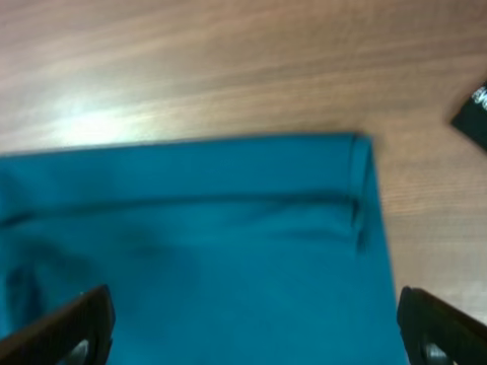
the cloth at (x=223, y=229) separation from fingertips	261 mm
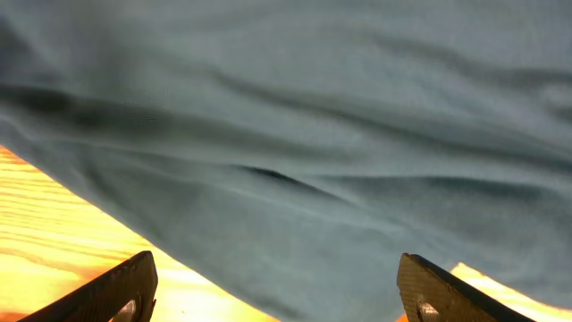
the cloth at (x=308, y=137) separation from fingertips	144 mm
